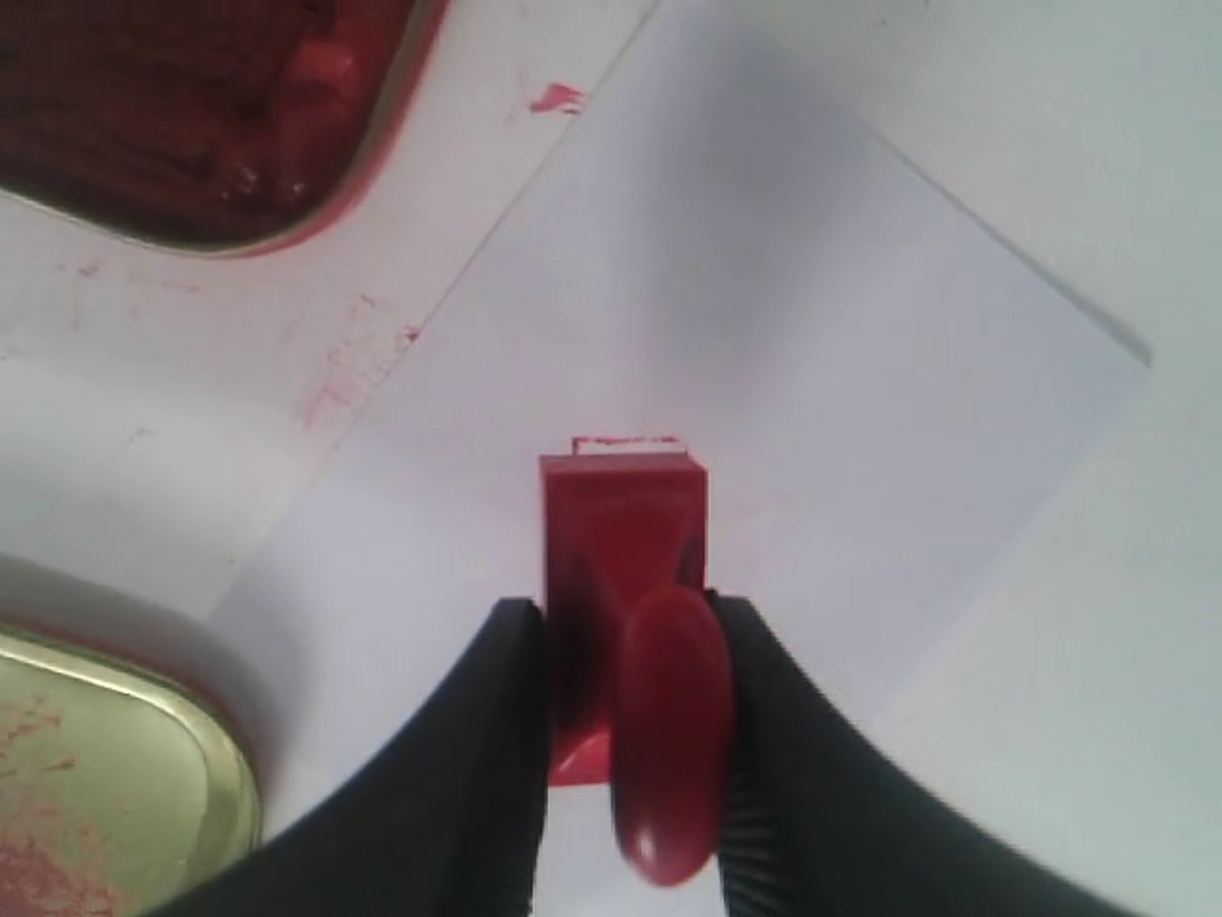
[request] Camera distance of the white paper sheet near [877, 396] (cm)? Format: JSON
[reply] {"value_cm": 16.2}
